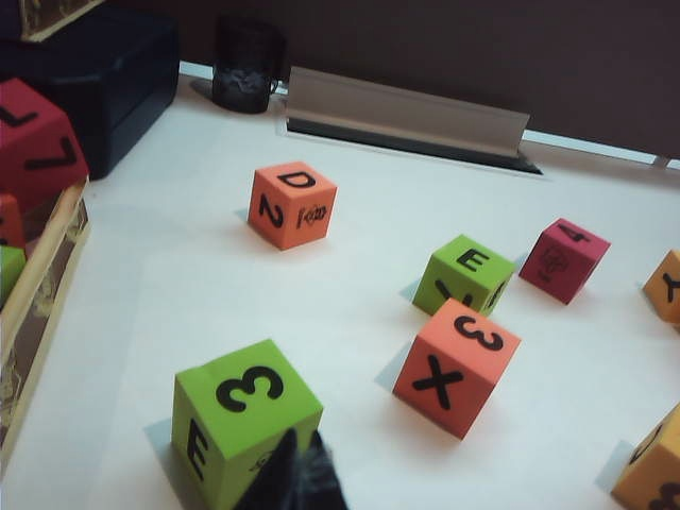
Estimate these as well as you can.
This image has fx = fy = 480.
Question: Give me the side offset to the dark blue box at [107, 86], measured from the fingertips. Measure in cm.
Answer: 18.8 left

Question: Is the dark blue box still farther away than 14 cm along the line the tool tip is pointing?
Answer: yes

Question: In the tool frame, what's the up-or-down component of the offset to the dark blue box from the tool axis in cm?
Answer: 1.0 up

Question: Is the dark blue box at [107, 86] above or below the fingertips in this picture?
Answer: above

